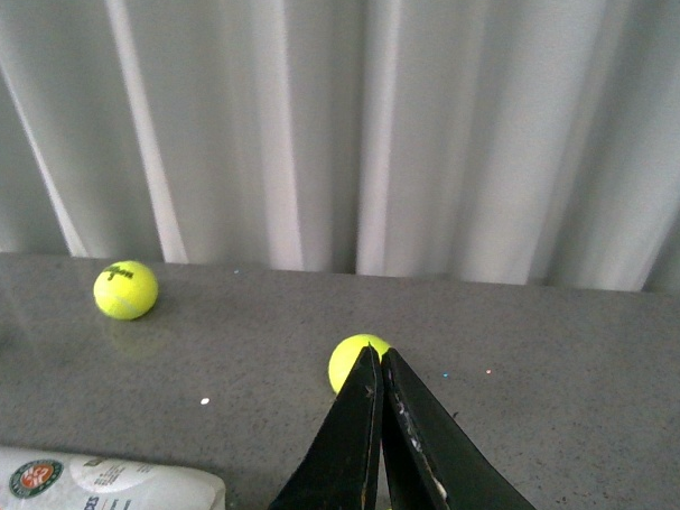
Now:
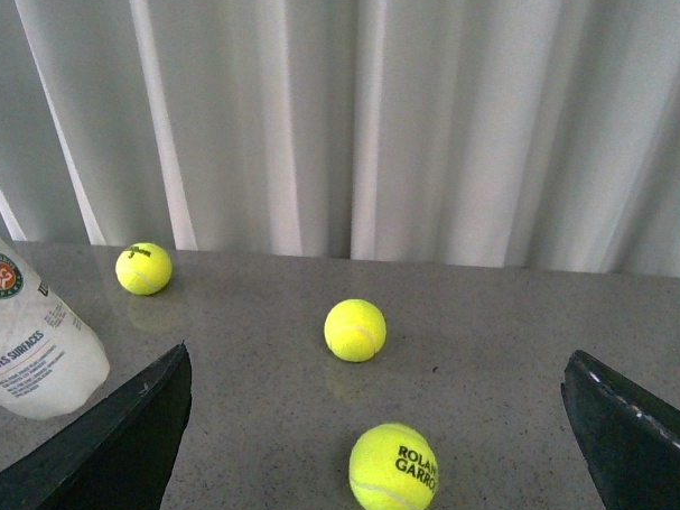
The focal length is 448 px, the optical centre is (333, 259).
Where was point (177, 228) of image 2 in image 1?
[165, 238]
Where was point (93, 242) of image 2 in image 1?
[74, 253]
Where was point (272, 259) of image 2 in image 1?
[270, 275]
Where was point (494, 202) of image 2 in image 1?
[519, 215]
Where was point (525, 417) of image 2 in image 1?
[562, 479]
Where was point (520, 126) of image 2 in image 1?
[553, 131]
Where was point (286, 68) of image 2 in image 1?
[284, 64]
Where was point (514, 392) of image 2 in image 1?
[547, 446]
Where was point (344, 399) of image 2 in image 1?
hidden
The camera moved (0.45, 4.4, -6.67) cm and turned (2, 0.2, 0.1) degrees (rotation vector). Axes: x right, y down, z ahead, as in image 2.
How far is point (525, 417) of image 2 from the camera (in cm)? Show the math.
Match in image 1: (562, 479)
Lens distortion: small
With the camera's turn undone = (562, 479) rotated by (-2, -0.2, -0.1) degrees = (565, 498)
Shift in y = 498 - 417 = 81 px
Pixels from centre = 498 - 259 = 239 px
Depth = (focal length * move down - pixels from centre * move ahead) / shift = (448 * 4.4 - 239 * (-6.67)) / 81 = (1971.2 - (-1594.13)) / 81 = 3565.33 / 81 = 44.0 cm
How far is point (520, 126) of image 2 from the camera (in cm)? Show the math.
Match in image 1: (553, 131)
Lens distortion: small
With the camera's turn undone = (553, 131) rotated by (-2, -0.2, -0.1) degrees = (549, 148)
Shift in x = 549 - 520 = 29 px
Pixels from centre = 549 - 333 = 216 px
Depth = (focal length * move right - pixels from centre * move ahead) / shift = (448 * 0.45 - 216 * (-6.67)) / 29 = (201.6 - (-1440.72)) / 29 = 1642.32 / 29 = 56.6 cm
